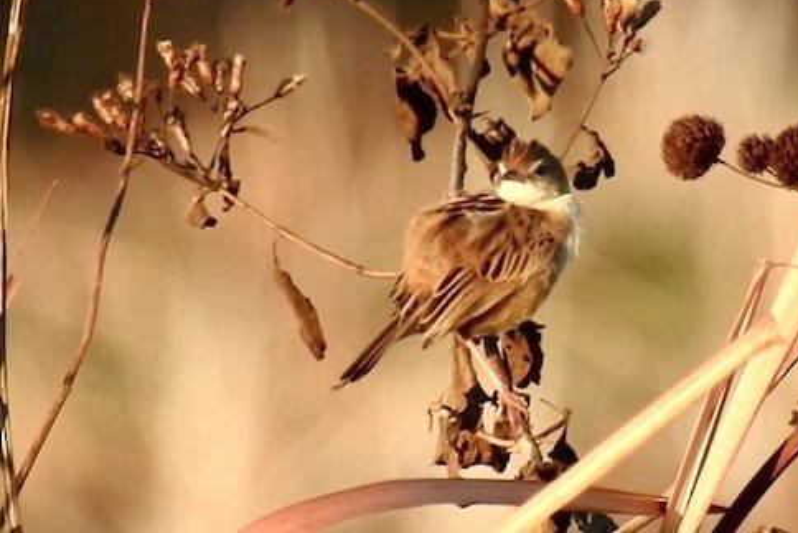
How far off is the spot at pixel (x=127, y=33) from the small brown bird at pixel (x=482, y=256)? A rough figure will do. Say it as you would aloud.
Two hundred thirty-six millimetres
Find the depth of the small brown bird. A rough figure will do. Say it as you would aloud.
Five hundred seventeen millimetres
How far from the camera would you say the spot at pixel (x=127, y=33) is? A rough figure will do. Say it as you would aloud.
Six hundred eighty-one millimetres
